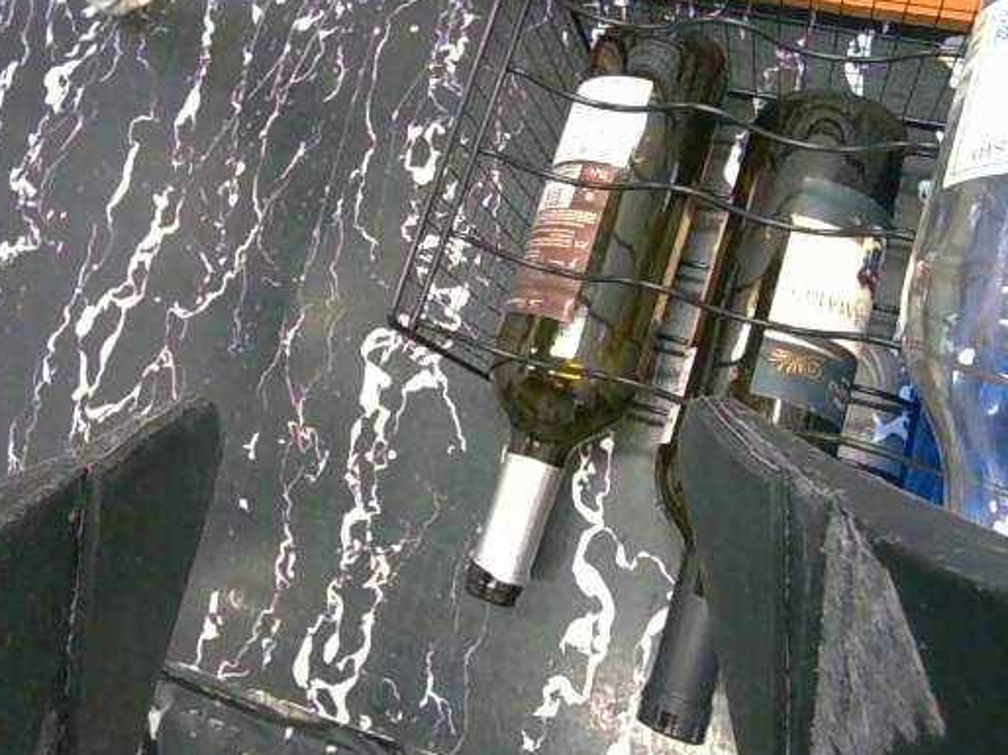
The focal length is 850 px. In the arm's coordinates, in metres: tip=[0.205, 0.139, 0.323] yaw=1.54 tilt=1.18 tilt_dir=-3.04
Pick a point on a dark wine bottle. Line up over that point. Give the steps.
Dark wine bottle: at (818, 277)
Going straight down, the gripper lands at: (667, 511)
Error right in the picture ≈ 0.080 m
Error up in the picture ≈ 0.091 m
Picture right, in the arm's axes = (cos(yaw), sin(yaw)) = (cos(1.54), sin(1.54)) = (0.031, 1.000)
Picture up, in the arm's axes = (-sin(yaw), cos(yaw)) = (-1.000, 0.031)
Move = error right · picture right + error up · picture up = 0.080 · (0.031, 1.000) + 0.091 · (-1.000, 0.031) = (-0.089, 0.083) m
Target = tip + move = (0.205, 0.139) + (-0.089, 0.083) = (0.116, 0.222) m
Distance to move = √((-0.089)² + 0.083²) = 0.122 m
Already lined up (within 0.02 m)? 0.122 ≥ 0.02, so no
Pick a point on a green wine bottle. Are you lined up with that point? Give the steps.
Green wine bottle: at (616, 318)
Going straight down, the gripper lands at: (667, 511)
Error right in the picture ≈ -0.009 m
Error up in the picture ≈ 0.084 m
Picture right, in the arm's axes = (cos(yaw), sin(yaw)) = (cos(1.54), sin(1.54)) = (0.031, 1.000)
Picture up, in the arm's axes = (-sin(yaw), cos(yaw)) = (-1.000, 0.031)
Move = error right · picture right + error up · picture up = -0.009 · (0.031, 1.000) + 0.084 · (-1.000, 0.031) = (-0.084, -0.006) m
Target = tip + move = (0.205, 0.139) + (-0.084, -0.006) = (0.121, 0.133) m
Distance to move = √((-0.084)² + (-0.006)²) = 0.084 m
Lined up (within 0.02 m)? 0.084 ≥ 0.02, so no
